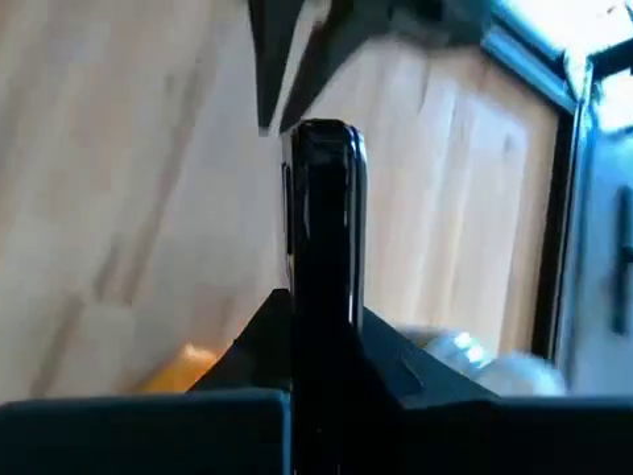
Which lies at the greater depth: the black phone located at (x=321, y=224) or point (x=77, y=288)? point (x=77, y=288)
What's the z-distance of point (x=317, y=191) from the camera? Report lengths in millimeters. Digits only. 76
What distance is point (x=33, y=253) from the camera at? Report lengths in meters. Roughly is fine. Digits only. 0.28
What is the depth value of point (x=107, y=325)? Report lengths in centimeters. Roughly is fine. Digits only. 29
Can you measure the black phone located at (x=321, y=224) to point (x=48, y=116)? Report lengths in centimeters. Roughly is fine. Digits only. 30
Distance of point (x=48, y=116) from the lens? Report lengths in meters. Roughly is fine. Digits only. 0.29
